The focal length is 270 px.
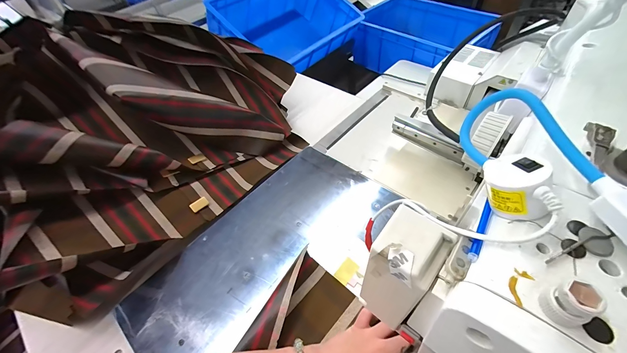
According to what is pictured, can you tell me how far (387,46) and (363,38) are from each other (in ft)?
0.380

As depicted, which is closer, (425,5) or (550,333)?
(550,333)

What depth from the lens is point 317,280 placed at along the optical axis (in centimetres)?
41.7

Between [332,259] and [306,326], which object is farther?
[332,259]

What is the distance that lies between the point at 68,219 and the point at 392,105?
69.3 centimetres

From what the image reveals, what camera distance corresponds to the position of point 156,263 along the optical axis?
1.558ft

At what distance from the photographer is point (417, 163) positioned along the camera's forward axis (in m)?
0.561

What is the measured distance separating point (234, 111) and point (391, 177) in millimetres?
351

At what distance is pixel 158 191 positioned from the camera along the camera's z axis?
49.4 centimetres

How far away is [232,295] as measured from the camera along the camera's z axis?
41.3 cm

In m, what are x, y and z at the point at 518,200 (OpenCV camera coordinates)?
(0.130, 0.015, 0.172)

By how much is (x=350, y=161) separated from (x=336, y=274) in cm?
25.1

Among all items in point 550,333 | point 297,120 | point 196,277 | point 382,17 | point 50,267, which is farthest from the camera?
point 382,17

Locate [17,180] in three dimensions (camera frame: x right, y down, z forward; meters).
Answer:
(-0.464, 0.006, 0.427)

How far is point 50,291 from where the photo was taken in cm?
44.3

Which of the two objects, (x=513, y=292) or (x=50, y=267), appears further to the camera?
(x=50, y=267)

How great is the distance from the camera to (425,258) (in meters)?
0.175

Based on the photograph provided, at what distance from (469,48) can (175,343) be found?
921 millimetres

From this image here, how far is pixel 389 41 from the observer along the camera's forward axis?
3.664ft

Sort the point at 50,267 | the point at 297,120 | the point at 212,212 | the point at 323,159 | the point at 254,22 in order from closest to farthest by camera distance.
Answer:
the point at 50,267, the point at 212,212, the point at 323,159, the point at 297,120, the point at 254,22

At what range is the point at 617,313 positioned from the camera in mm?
141

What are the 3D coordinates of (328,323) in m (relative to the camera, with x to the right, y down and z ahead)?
(0.021, 0.203, 0.376)

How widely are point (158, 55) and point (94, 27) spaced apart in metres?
0.138
